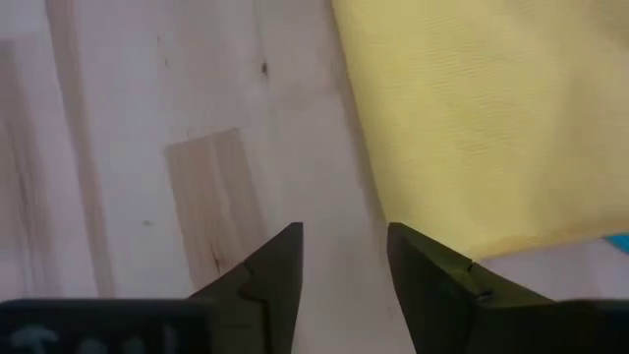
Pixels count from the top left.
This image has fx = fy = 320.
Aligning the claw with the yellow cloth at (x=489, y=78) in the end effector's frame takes 0.07 m to the right and 0.05 m up.
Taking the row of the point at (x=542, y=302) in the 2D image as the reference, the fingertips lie above it.
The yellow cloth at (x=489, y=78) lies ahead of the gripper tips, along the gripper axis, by 0.06 m.
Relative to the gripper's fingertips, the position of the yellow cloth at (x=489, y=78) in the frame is higher.
